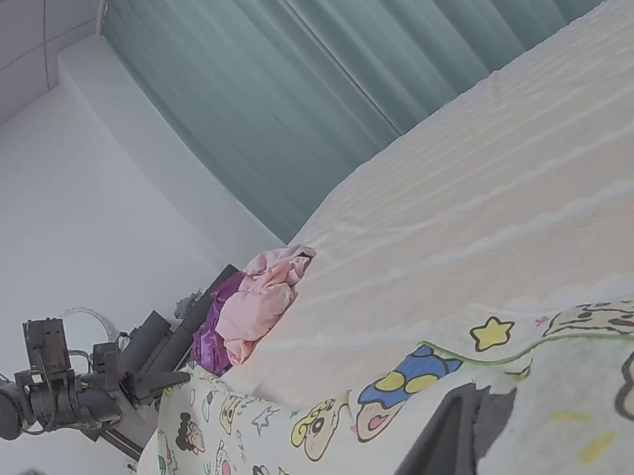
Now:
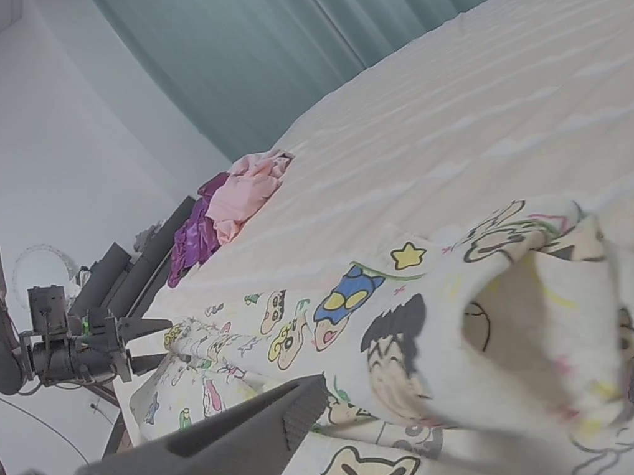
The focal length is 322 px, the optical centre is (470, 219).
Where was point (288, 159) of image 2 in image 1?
[308, 259]
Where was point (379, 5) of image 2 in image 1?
[406, 67]
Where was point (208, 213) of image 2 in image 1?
[218, 328]
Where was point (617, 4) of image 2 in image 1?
out of view
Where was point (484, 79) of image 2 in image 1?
[544, 201]
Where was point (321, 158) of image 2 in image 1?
[333, 278]
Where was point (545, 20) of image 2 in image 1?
[616, 86]
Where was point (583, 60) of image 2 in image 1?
out of view
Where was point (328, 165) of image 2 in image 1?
[336, 300]
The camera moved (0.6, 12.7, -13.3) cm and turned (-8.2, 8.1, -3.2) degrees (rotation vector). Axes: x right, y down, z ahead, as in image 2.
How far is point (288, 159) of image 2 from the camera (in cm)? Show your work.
In image 1: (308, 259)
Lens distortion: too large to triangulate
Depth by eye: about 75.9 cm
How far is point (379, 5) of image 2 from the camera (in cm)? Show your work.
In image 1: (406, 67)
Lens distortion: too large to triangulate
Depth by eye: about 133.0 cm
